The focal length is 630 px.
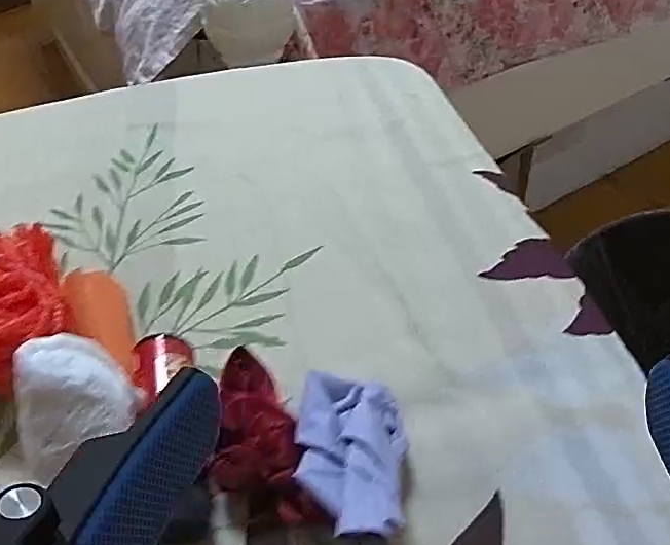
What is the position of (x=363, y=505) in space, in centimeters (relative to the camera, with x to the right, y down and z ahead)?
(0.6, 5.9, 15.3)

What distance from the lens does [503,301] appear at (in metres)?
0.257

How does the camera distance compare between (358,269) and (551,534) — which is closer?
(551,534)

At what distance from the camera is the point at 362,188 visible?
31.3cm

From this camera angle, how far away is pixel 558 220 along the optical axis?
4.101ft

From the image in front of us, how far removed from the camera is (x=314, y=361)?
0.775 ft

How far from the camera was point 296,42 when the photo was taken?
620 millimetres

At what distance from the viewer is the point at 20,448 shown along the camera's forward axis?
0.680 feet

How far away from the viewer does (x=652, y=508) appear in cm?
18.6

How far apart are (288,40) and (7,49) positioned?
1998 millimetres

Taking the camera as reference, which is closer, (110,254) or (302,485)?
(302,485)

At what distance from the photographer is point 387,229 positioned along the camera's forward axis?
11.43 inches

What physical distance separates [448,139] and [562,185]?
3.329 ft

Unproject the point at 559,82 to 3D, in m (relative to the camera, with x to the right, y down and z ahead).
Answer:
(0.371, -0.314, 0.970)

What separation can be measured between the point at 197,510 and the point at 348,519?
55 millimetres

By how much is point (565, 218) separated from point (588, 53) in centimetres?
39.2

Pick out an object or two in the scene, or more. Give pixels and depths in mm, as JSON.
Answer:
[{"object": "table", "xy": [319, 132], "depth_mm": 353}]
